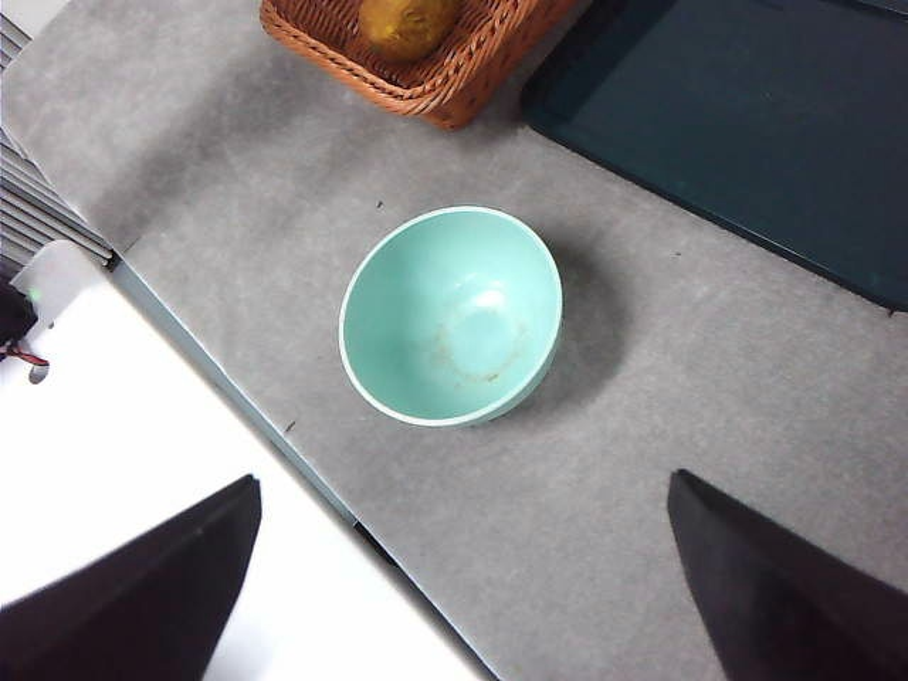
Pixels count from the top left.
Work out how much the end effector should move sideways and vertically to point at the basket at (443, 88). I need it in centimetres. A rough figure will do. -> Left 1 cm, up 7 cm
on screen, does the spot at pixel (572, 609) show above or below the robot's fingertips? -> Below
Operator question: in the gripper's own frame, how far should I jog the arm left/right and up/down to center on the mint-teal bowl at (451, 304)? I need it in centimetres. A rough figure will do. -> Left 1 cm, down 5 cm
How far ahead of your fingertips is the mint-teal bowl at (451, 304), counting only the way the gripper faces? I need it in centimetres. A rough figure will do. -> 26 cm
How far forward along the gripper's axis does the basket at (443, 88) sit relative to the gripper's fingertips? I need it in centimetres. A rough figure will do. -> 29 cm
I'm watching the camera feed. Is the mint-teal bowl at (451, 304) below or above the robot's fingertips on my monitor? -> Above
